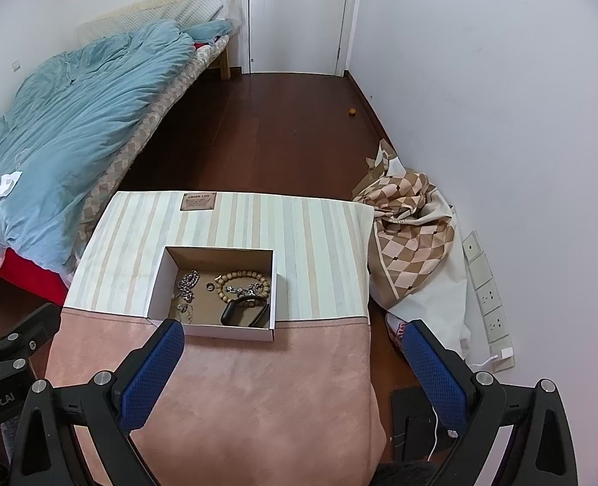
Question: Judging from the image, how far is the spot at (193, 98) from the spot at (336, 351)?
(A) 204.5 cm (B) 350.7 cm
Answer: (A) 204.5 cm

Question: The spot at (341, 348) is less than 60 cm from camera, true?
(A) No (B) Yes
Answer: (B) Yes

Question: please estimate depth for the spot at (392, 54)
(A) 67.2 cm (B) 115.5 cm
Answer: (B) 115.5 cm

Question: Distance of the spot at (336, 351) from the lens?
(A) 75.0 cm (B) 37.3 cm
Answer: (B) 37.3 cm

